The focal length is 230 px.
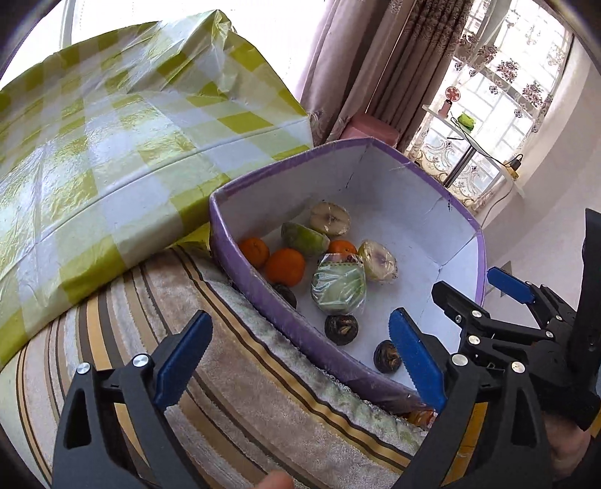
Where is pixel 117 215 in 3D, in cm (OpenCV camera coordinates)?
(-14.7, -2.7, 13.9)

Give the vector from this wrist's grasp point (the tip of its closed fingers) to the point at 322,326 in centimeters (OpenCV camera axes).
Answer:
(2.3, 5.2, 12.0)

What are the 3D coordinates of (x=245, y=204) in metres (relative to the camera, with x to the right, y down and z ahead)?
(-0.054, -0.044, 0.216)

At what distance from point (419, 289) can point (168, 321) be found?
13.10 inches

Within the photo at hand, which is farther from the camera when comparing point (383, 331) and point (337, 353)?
point (383, 331)

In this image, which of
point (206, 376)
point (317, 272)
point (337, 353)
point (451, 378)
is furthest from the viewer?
point (317, 272)

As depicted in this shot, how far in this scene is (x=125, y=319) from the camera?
107mm

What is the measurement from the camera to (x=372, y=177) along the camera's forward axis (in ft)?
1.240

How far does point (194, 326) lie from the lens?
0.091 m

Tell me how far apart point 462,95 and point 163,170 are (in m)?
1.892

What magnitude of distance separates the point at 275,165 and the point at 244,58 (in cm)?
22.1

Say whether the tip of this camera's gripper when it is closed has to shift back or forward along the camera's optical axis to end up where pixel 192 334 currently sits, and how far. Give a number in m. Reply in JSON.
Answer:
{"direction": "back", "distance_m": 0.044}

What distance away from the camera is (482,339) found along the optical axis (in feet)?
0.285

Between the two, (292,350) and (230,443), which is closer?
(230,443)

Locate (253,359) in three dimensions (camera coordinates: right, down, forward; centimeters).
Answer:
(-2.7, 6.1, 11.6)

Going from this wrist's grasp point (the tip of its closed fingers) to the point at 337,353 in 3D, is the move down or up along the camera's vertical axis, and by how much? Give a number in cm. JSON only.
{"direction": "down", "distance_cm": 2.5}

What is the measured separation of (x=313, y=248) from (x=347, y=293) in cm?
6.3

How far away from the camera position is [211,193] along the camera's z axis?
16.5 centimetres

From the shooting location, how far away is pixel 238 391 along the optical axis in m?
0.098

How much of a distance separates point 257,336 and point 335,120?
115.2cm

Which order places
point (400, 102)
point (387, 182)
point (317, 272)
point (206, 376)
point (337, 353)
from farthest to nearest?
point (400, 102), point (387, 182), point (317, 272), point (337, 353), point (206, 376)

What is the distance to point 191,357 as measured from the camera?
83mm

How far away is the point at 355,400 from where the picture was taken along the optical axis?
0.117m

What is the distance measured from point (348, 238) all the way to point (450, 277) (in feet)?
0.585

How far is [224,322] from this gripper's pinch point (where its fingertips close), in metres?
0.048

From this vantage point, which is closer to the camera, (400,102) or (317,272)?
(317,272)

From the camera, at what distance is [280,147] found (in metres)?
0.242
